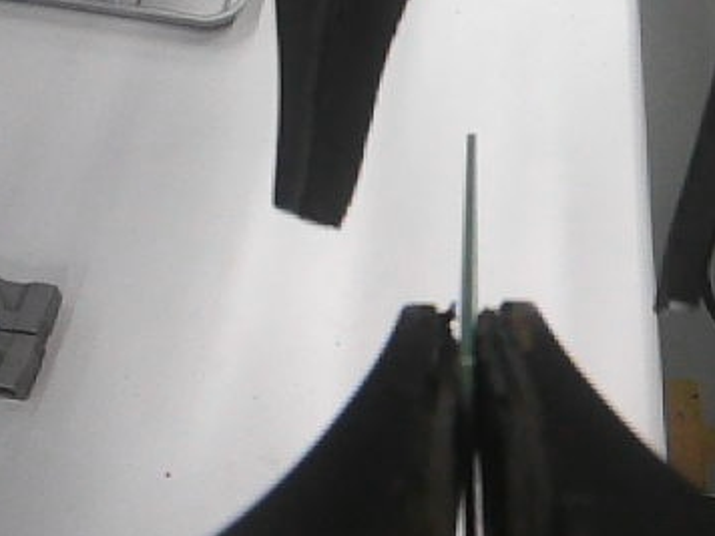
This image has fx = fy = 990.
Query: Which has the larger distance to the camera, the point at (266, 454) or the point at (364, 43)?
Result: It's the point at (266, 454).
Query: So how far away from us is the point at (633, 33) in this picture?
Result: It's 17.7 inches away.
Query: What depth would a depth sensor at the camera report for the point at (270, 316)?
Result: Roughly 14.5 inches.
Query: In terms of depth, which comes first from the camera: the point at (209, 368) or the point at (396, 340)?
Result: the point at (396, 340)
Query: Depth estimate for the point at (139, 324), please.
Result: It's roughly 14.3 inches from the lens.
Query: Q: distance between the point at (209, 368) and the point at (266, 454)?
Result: Somewhere around 1.4 inches.
